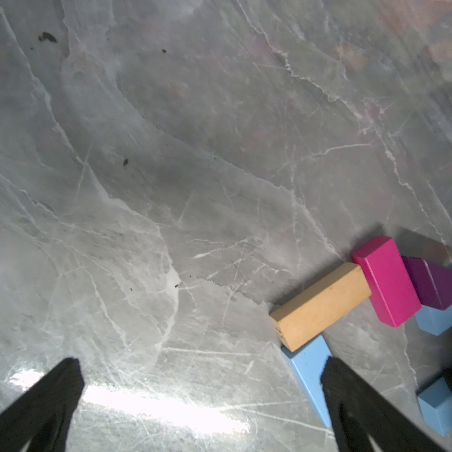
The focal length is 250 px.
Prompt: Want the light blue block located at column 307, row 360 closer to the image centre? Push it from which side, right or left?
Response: right

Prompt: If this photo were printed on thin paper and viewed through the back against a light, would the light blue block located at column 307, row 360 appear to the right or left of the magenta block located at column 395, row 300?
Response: right

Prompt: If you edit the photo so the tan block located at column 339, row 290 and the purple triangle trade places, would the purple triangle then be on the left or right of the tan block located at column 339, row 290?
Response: left

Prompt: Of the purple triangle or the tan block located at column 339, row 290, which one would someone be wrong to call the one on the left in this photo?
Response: the purple triangle

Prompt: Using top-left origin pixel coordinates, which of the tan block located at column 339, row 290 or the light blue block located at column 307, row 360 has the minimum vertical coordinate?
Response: the tan block

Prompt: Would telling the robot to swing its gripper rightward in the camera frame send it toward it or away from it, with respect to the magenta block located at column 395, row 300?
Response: toward it

